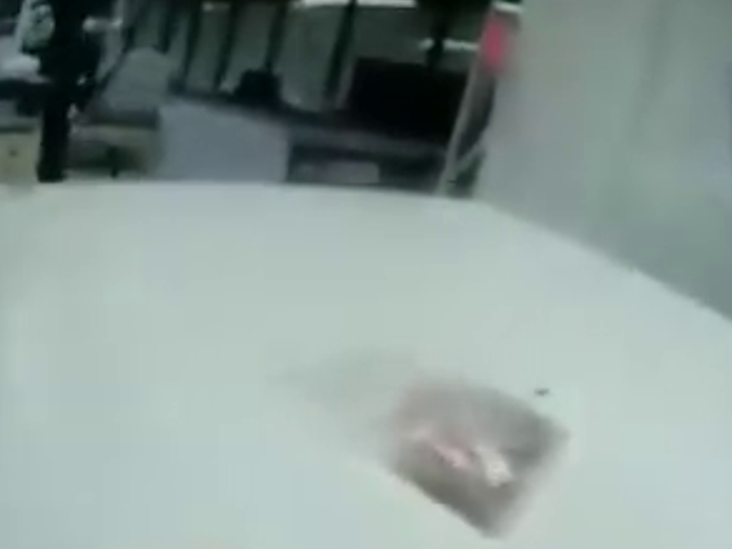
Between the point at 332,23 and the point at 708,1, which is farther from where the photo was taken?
the point at 332,23

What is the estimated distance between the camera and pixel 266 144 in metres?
2.074

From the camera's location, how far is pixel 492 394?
0.301 meters

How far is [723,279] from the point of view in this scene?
80.57 inches

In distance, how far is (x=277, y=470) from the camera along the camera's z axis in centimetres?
19.8

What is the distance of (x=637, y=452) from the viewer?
10.81 inches

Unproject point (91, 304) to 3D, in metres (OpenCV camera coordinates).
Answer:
(-0.162, 0.015, 0.285)

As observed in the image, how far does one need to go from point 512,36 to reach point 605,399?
9.602ft

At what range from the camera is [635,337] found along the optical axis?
0.490 m

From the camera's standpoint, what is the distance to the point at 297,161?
2.088m

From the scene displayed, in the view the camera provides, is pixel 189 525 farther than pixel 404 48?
No

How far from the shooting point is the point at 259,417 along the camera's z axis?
0.229 m

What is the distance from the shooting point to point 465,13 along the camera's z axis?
3201 millimetres

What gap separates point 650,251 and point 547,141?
2.660 ft

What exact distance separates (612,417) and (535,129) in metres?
2.717

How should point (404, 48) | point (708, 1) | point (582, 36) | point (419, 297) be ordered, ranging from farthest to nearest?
point (404, 48) → point (582, 36) → point (708, 1) → point (419, 297)

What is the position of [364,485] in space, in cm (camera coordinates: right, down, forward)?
(0.0, 8.4, 20.2)

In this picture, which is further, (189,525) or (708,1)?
(708,1)

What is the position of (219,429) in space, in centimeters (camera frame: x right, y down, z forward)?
(-6.2, 6.5, 21.2)

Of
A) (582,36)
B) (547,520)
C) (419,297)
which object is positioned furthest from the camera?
(582,36)

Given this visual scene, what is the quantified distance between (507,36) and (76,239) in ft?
9.733

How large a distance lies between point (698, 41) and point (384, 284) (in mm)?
2616

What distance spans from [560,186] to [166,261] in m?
2.634
